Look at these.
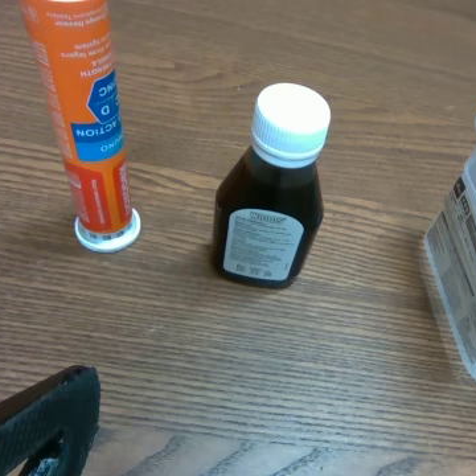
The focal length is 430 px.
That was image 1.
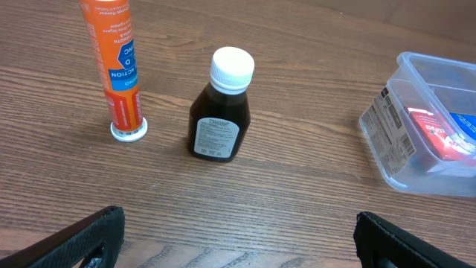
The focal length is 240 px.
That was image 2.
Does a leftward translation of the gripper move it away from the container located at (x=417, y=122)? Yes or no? Yes
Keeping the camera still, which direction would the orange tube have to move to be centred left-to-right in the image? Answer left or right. Right
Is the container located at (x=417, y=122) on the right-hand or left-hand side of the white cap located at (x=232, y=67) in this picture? Right
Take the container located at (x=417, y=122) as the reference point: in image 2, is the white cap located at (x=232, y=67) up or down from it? Up
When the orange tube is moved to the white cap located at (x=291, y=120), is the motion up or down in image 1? Down
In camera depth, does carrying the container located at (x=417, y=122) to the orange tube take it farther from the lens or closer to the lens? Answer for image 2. Closer
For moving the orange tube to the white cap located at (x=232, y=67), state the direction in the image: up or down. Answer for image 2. Down
